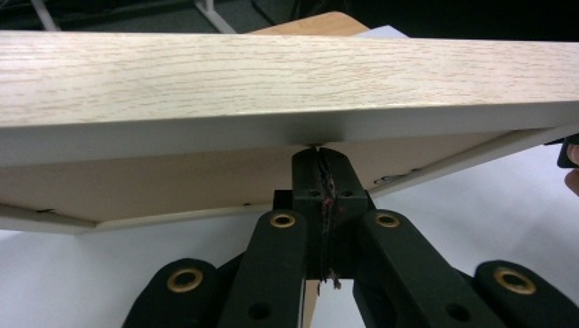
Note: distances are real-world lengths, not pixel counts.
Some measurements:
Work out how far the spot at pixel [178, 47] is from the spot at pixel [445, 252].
26.2 cm
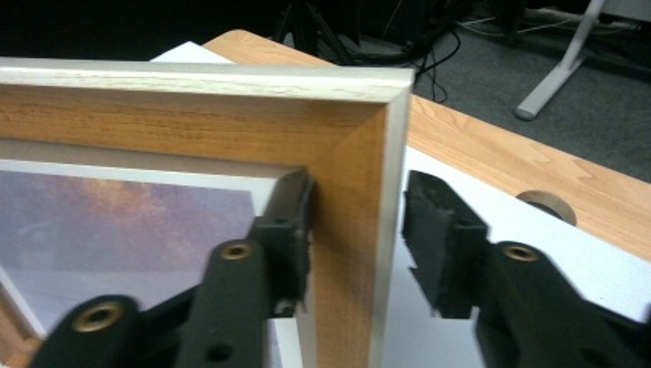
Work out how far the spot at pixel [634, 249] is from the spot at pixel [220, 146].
32.9 cm
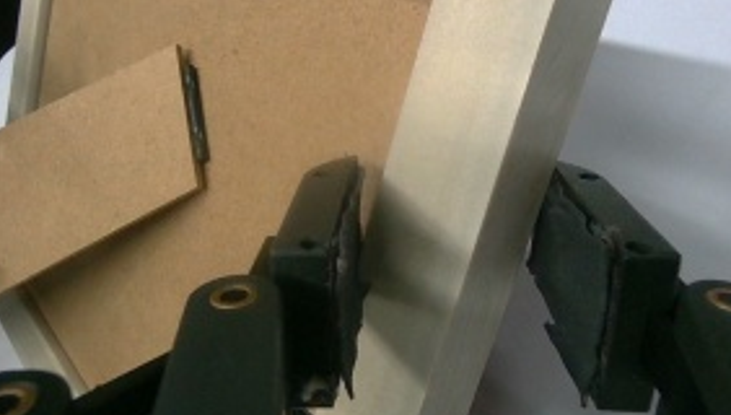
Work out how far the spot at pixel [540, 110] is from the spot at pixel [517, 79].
0.7 cm
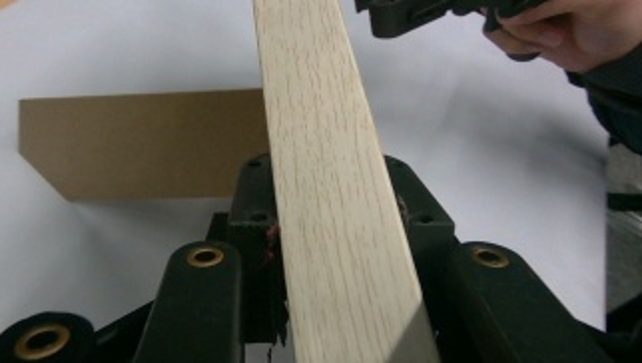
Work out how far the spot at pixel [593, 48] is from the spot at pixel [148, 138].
27.6 cm
